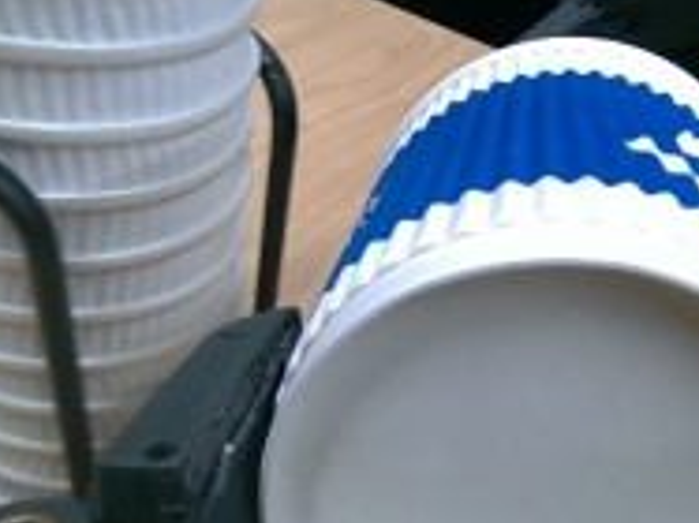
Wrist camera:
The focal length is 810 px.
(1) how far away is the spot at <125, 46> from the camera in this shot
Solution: 15.0 centimeters
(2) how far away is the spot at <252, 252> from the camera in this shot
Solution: 35.0 centimeters
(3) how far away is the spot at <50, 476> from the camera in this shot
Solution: 21.4 centimeters
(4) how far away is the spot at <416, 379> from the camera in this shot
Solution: 6.9 centimeters
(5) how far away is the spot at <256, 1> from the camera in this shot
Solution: 17.5 centimeters
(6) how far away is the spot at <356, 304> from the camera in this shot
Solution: 6.8 centimeters
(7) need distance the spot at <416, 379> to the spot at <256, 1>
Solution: 12.6 centimeters
